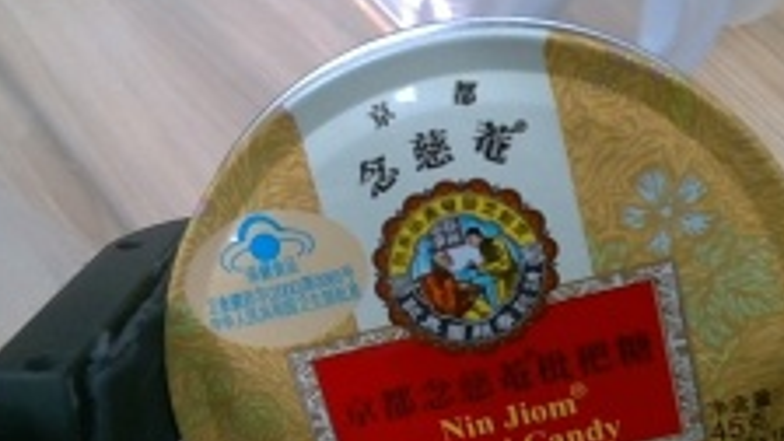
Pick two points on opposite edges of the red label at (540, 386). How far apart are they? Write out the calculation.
Real span ~ 3.1 cm
Endpoints: (337, 435), (667, 356)
Span in the image = sqrt((667 - 337)**2 + (435 - 356)**2) = 339 px
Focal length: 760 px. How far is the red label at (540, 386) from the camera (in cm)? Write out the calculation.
Depth = focal length * real span / span in the image = 760 * 3.1 / 339 = 6.9 cm
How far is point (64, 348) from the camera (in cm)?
6.3
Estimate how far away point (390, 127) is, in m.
0.06
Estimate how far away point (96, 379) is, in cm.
6.2
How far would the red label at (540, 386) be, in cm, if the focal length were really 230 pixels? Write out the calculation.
Depth = focal length * real span / span in the image = 230 * 3.1 / 339 = 2.1 cm
